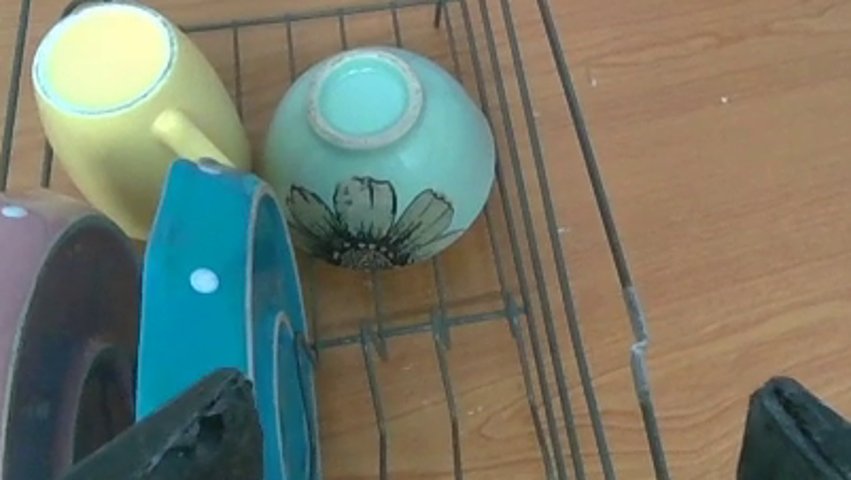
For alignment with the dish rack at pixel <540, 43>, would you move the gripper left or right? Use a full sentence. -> Relative to the gripper, the dish rack at pixel <540, 43> is on the right.
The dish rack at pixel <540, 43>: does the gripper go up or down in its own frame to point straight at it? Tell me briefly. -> It's down in the gripper's frame.
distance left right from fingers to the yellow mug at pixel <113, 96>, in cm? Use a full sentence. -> The side-to-side move that centers the gripper on the yellow mug at pixel <113, 96> is 15.4 centimetres left.
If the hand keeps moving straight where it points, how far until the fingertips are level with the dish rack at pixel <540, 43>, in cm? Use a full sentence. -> Projected onto the approach axis, the distance from the fingertips to the dish rack at pixel <540, 43> comes to 40.2 centimetres.
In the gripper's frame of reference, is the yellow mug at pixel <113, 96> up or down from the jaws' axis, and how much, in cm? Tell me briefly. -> It's 6.8 centimetres down in the gripper's frame.
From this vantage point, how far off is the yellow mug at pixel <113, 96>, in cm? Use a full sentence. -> The yellow mug at pixel <113, 96> lies at roughly 32.5 centimetres from the camera.
